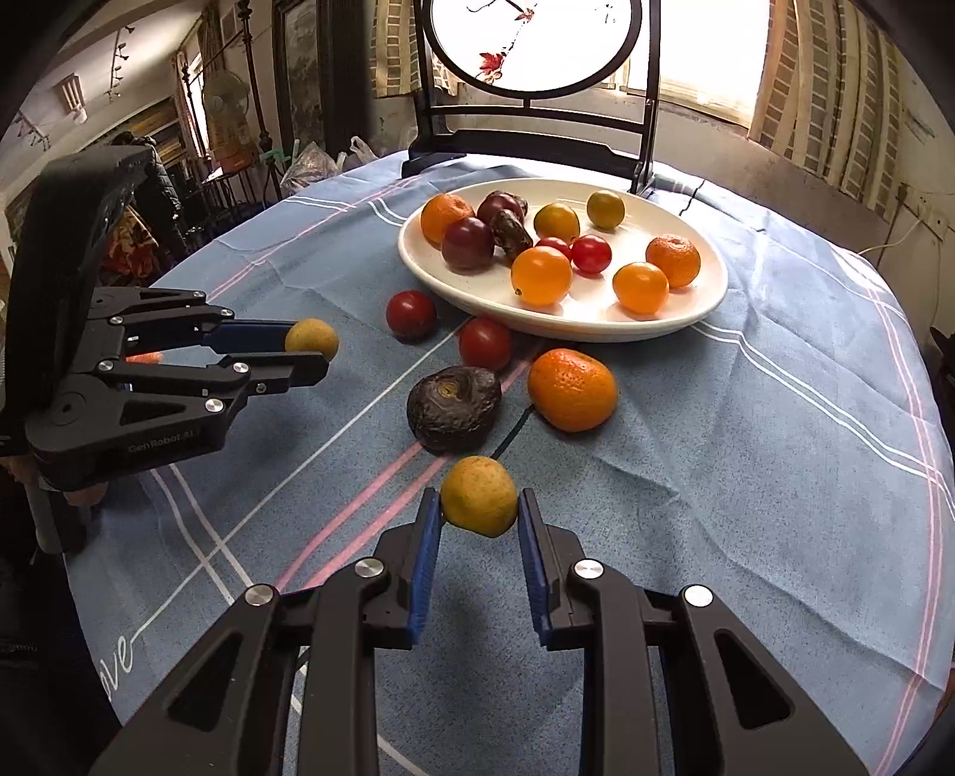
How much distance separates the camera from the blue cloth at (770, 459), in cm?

15.5 cm.

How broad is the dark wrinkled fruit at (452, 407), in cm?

4.1 cm.

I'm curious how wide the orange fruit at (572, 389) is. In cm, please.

4.2 cm.

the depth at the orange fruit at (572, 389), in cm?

15.7 cm.

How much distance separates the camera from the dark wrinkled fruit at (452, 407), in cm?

16.1 cm.

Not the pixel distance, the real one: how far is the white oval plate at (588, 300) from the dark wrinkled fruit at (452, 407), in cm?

13.2 cm.

